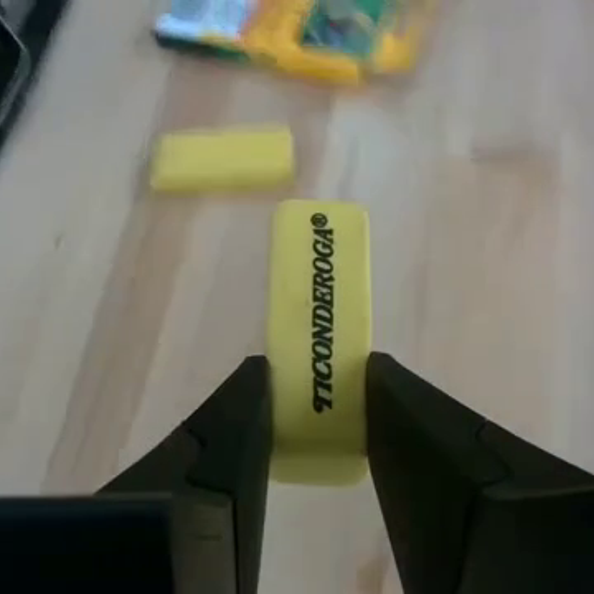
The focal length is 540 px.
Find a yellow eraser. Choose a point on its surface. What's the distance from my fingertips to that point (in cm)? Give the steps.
Where the fingertips would meet: at (327, 383), depth ≈ 10.9 cm
Yellow eraser: at (319, 319), depth ≈ 10.5 cm
Forward = object depth - fingertip depth = 10.5 - 10.9 = -0.4 cm
Right of the fingertips ≈ -0.2 cm
Down from the fingertips ≈ -1.3 cm
Straight-line distance = √(forward² + right² + down²) = √((-0.4)² + (-0.2)² + (-1.3)²) = 1.4 cm
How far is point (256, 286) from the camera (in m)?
0.199
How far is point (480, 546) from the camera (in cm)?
6.2
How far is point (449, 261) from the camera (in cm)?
19.4
